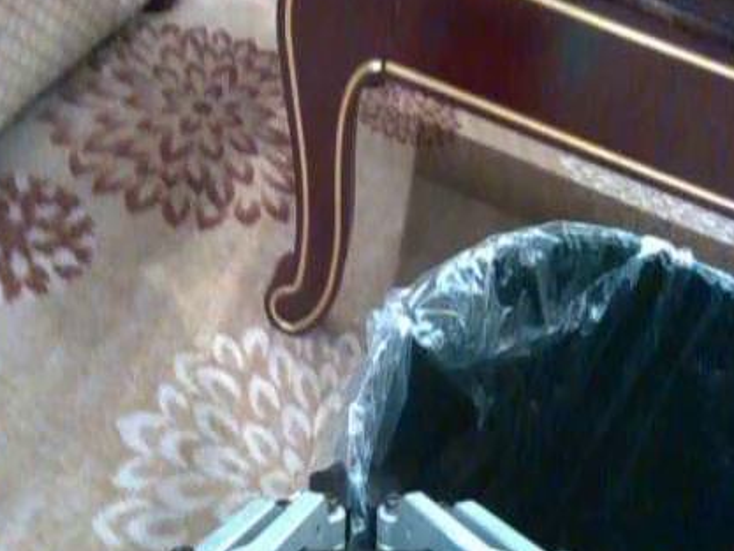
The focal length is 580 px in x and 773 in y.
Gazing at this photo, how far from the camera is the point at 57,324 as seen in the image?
0.686 metres

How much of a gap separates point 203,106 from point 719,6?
0.830m

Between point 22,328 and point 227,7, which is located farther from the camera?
point 227,7

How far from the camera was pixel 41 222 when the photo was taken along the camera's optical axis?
78.1cm

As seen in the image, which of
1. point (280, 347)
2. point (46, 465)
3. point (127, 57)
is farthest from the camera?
point (127, 57)

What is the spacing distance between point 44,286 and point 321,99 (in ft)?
1.358

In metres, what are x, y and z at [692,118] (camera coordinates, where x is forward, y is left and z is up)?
(0.584, -0.320, 0.116)

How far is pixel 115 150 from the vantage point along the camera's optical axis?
924mm

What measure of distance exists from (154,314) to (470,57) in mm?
465

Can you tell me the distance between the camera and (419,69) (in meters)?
0.602

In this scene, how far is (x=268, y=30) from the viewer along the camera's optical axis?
1.349m

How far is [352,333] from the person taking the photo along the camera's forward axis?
0.819 meters

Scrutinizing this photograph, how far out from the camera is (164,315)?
74.6cm

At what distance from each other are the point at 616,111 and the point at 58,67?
835 mm

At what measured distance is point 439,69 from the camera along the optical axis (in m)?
0.599

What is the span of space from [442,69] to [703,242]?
963 millimetres

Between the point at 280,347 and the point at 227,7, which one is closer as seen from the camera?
the point at 280,347

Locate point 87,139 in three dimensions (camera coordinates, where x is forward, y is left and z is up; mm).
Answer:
(920, 467, 171)

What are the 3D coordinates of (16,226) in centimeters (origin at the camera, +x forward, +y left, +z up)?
(76.4, 49.2, 5.3)

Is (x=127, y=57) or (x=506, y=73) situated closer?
(x=506, y=73)

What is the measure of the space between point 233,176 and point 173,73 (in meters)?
0.282

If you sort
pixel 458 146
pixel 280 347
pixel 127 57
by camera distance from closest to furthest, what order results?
pixel 280 347
pixel 127 57
pixel 458 146

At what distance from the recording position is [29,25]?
2.643 ft
